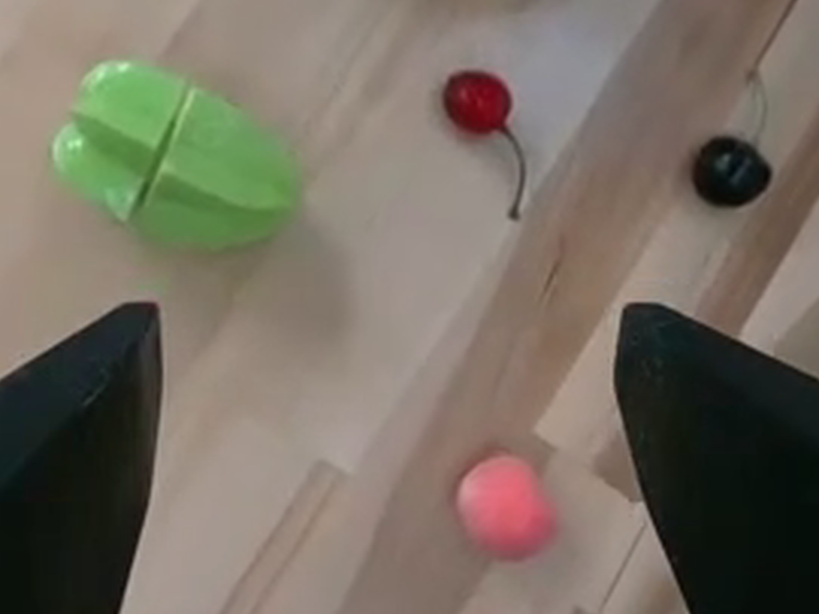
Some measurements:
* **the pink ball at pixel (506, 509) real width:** 2.7 cm
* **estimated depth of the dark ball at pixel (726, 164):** 33.8 cm
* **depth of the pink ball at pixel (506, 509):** 31.2 cm
